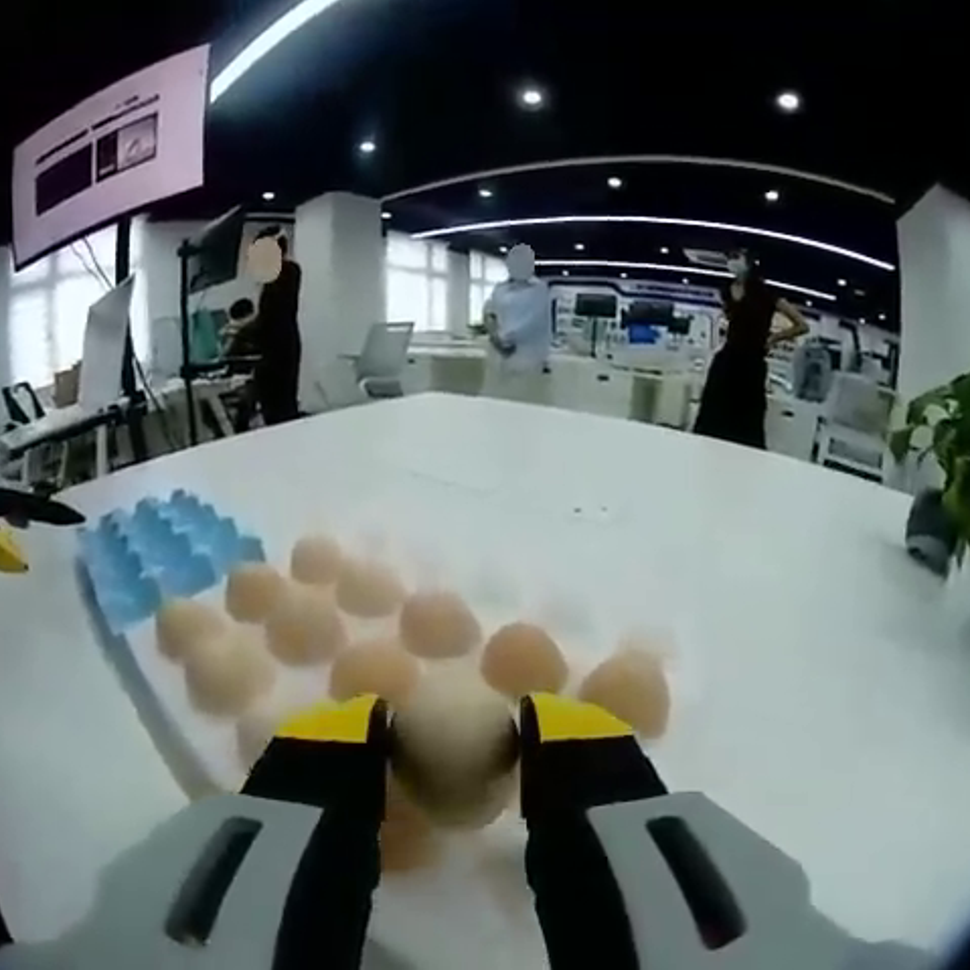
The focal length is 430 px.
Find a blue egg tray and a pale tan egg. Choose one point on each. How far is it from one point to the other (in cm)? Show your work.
Blue egg tray: at (173, 545), depth ≈ 30.5 cm
Pale tan egg: at (438, 624), depth ≈ 21.5 cm
Difference in the image plane ≈ 23.0 cm
Depth difference = 30.5 - 21.5 = 9.0 cm
Total distance = sqrt(difference in the image plane^2 + depth difference^2) = sqrt(23.0^2 + 9.0^2) = 24.7 cm
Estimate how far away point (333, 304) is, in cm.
396.4
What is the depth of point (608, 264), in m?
4.709
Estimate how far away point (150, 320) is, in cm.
321.3
